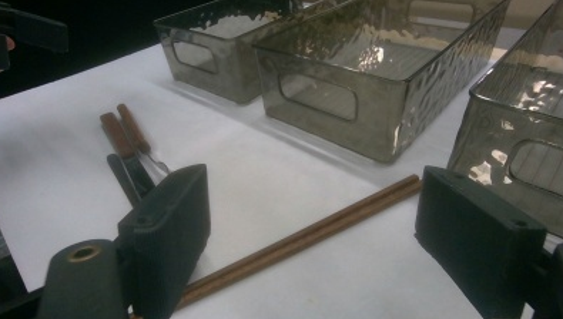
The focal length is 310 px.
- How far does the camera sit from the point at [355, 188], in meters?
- About 0.240 meters
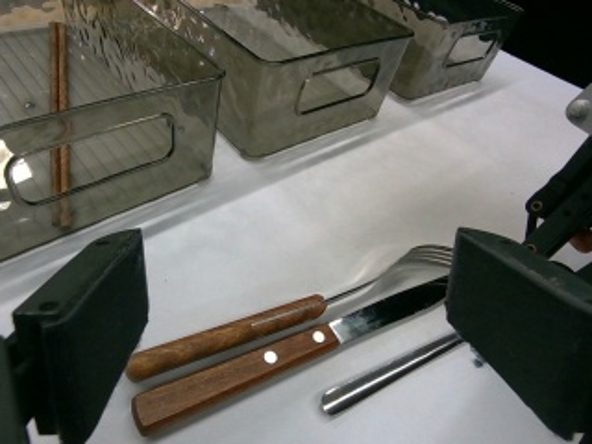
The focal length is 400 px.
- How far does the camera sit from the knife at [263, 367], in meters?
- About 0.181 meters
